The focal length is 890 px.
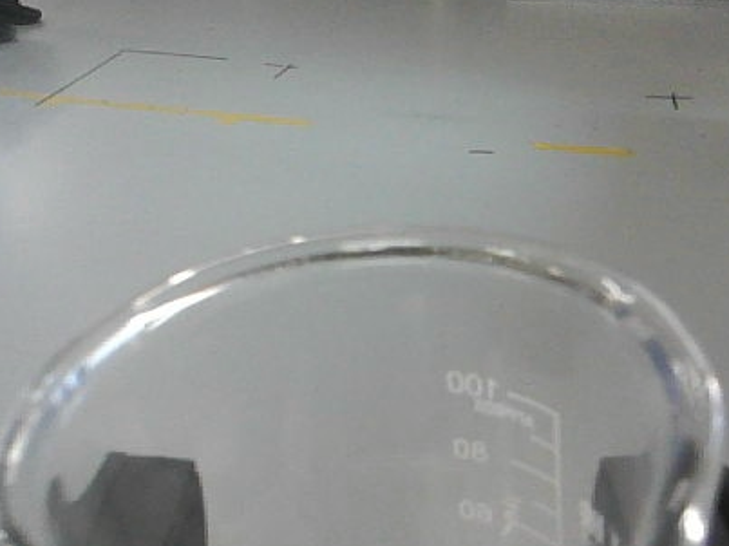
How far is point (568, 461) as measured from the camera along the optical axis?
118mm

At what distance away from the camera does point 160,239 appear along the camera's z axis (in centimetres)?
220.9

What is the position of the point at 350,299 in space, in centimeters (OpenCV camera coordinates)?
(-0.2, 0.4, 12.9)

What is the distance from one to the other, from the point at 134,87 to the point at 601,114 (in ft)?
5.113

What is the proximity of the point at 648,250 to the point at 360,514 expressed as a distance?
2052mm

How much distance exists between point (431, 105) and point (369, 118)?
0.704 ft

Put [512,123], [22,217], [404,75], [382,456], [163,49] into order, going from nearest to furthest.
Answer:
1. [382,456]
2. [22,217]
3. [512,123]
4. [404,75]
5. [163,49]

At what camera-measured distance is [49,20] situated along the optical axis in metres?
3.750

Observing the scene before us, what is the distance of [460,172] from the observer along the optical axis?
8.039 ft

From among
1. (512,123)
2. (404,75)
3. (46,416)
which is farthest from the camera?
(404,75)

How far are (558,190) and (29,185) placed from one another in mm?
1431

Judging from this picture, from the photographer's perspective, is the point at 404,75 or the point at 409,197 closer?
the point at 409,197

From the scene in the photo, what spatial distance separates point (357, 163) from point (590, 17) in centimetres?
155.9

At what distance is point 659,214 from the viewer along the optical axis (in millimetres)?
2217

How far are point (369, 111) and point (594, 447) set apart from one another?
9.092ft

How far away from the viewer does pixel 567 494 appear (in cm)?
11.8

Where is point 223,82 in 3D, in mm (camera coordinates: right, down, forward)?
(-481, -655, 3089)

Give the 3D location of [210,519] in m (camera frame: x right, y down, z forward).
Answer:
(-0.021, 0.034, 0.125)

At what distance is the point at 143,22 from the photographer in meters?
3.681

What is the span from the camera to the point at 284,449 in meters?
0.158

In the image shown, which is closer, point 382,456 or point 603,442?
point 603,442

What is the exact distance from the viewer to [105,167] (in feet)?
8.430
